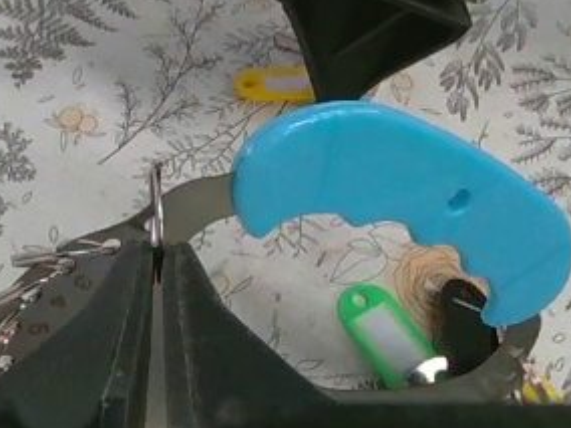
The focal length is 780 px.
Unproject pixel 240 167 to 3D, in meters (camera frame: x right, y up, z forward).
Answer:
(-0.010, 0.010, 0.161)

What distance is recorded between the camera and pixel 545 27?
39.2 cm

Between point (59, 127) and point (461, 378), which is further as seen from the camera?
point (59, 127)

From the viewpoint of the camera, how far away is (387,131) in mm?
166

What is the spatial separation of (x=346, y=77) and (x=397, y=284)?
3.26 inches

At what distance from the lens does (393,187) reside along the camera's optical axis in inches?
7.02

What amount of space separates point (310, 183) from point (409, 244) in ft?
0.522

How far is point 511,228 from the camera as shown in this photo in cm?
19.7

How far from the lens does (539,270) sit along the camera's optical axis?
0.212 m

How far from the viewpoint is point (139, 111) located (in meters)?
0.324

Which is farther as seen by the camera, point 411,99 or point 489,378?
point 411,99

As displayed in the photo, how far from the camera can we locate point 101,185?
305mm

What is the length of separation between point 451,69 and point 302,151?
0.224 m

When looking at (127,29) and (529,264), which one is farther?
(127,29)

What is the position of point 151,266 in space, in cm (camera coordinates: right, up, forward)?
(-2.2, -0.9, 13.0)

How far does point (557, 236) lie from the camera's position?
0.667 feet

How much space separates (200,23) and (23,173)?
0.110 meters
